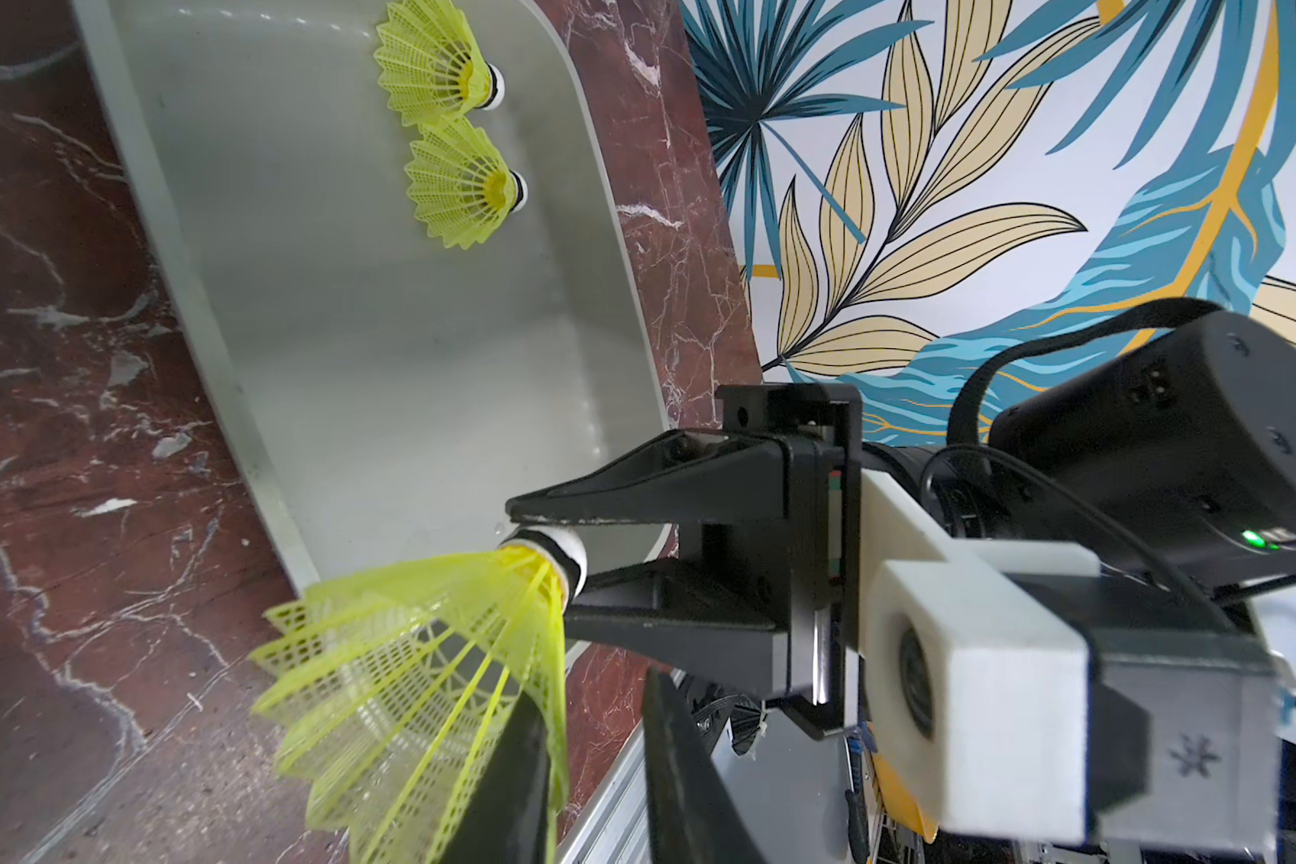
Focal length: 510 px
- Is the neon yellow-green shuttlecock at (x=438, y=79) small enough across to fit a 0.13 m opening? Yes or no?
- Yes
